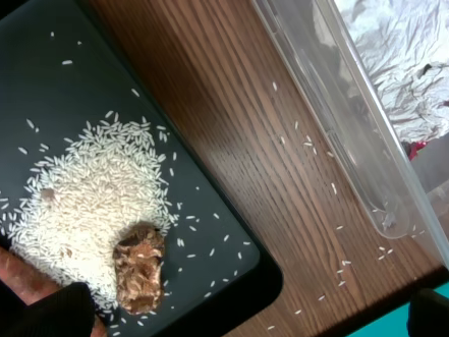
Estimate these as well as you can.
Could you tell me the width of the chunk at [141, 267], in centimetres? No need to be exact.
roughly 3 cm

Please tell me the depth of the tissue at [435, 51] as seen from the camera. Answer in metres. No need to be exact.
It's about 0.22 m away.

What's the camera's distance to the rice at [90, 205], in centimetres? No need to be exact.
The camera is 24 cm from the rice at [90, 205].

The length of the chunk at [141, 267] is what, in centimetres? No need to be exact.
Looks like 7 cm.

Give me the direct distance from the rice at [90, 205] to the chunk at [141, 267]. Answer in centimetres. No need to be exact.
I get 6 cm.

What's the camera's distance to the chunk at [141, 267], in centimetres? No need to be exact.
The chunk at [141, 267] sits about 25 cm away.

